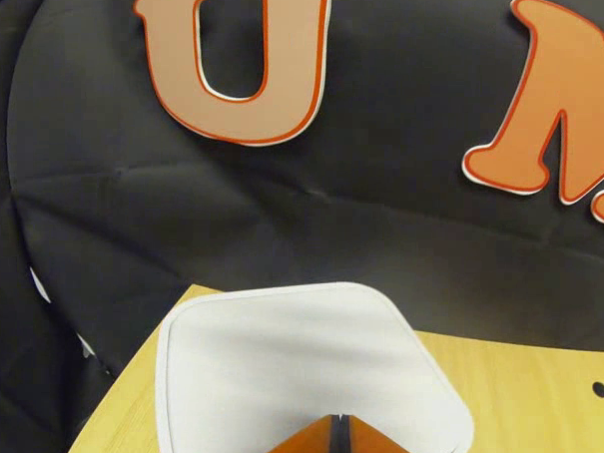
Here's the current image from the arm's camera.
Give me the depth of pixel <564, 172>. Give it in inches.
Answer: 12.8
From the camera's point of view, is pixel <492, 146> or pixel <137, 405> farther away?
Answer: pixel <137, 405>
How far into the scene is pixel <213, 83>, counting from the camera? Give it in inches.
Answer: 16.6
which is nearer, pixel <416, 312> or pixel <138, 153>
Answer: pixel <138, 153>
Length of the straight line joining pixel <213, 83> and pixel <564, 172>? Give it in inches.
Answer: 20.4
